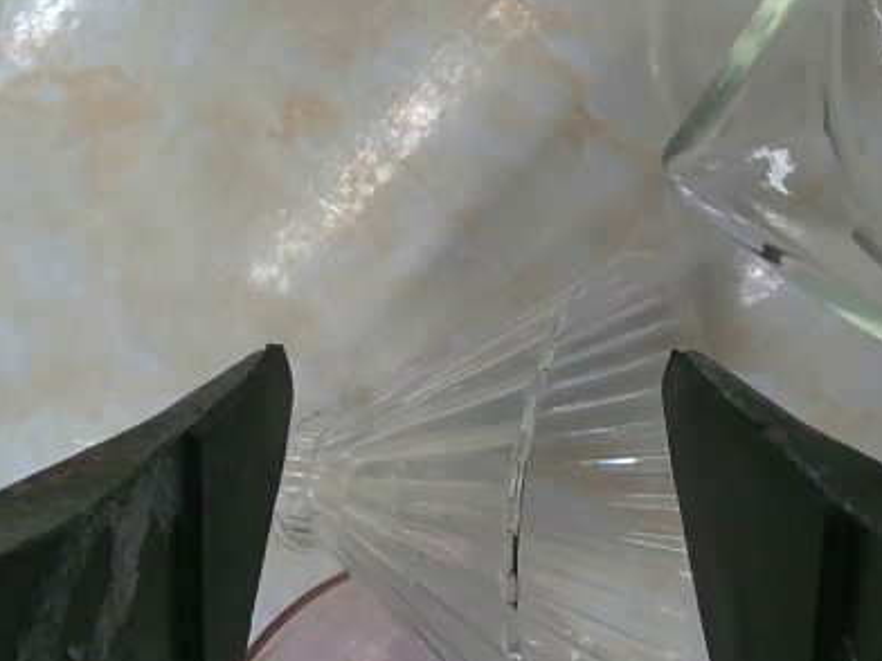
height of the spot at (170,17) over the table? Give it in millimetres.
~0 millimetres
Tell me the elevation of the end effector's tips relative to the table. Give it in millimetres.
~51 millimetres
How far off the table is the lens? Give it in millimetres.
~191 millimetres
